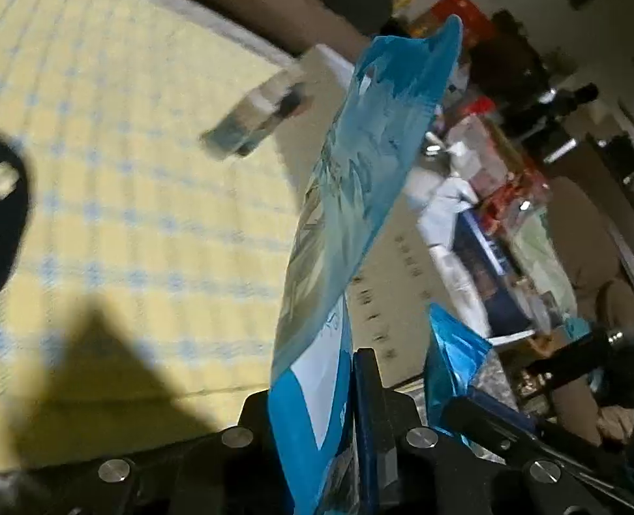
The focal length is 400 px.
How much farther than the point at [419, 74] is the point at [193, 265] from the camera? Measure in centimetres. Return JSON.
Answer:
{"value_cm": 19.6}
Estimate the distance from the camera to the point at [92, 424]. Measure in centimetres. Return JSON.
Answer:
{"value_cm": 16.7}
nearer the camera? the point at [328, 94] or the point at [561, 33]
Return JSON.
Answer:
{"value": "point at [328, 94]"}
Camera-to-point at [89, 290] range? Measure in centimetres. Return JSON.
Answer:
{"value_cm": 20.5}
Let me know whether the point at [436, 4] is farther from the camera than 100 cm. Return JSON.
Answer:
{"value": true}
